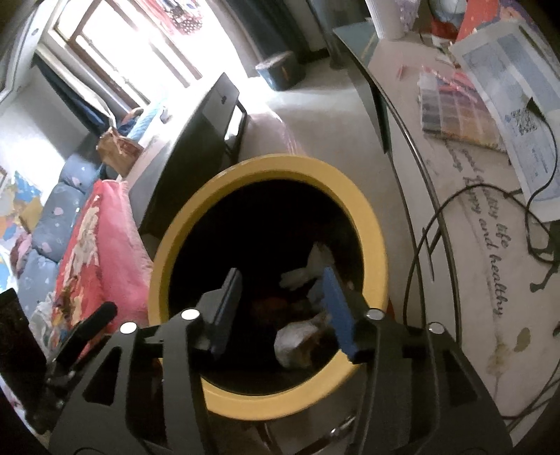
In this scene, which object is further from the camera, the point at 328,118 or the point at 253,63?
the point at 253,63

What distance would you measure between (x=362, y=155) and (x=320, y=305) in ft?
2.282

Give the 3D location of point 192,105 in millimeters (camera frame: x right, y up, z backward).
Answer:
(-446, 601, -920)

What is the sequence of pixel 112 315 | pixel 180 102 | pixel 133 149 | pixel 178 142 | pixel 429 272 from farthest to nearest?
pixel 180 102 > pixel 133 149 > pixel 178 142 > pixel 429 272 > pixel 112 315

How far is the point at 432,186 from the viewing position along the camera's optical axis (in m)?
0.214

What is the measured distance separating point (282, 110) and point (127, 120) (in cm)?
186.4

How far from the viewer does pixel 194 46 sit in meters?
1.658

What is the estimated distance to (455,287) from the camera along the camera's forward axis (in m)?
0.158

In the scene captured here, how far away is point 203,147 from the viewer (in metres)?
0.894

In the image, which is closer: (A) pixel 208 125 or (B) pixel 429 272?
(B) pixel 429 272

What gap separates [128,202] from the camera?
61.3 centimetres

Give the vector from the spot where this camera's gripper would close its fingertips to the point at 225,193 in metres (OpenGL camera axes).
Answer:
(-0.070, 0.074, -0.139)

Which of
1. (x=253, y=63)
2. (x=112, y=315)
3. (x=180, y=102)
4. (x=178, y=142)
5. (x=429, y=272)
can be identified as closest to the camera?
(x=112, y=315)

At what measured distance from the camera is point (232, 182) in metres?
0.259

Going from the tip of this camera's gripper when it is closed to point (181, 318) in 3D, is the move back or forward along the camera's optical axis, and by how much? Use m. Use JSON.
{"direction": "back", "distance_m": 0.058}

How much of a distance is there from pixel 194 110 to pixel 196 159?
0.262m

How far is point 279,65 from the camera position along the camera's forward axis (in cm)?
124.3

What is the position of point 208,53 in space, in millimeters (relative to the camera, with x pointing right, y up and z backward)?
(-809, 1910, -1767)

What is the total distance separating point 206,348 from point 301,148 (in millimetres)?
1049

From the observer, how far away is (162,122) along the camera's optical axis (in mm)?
1041

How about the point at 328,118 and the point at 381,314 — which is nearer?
the point at 381,314

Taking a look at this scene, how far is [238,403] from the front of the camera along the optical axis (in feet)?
0.413

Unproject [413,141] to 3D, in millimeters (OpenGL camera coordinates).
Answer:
(192, 116, -250)

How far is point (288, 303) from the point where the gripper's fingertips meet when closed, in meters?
0.244

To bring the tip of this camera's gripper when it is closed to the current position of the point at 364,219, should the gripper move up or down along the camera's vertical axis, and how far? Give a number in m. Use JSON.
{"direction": "up", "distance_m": 0.039}

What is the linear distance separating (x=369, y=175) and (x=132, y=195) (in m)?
0.923
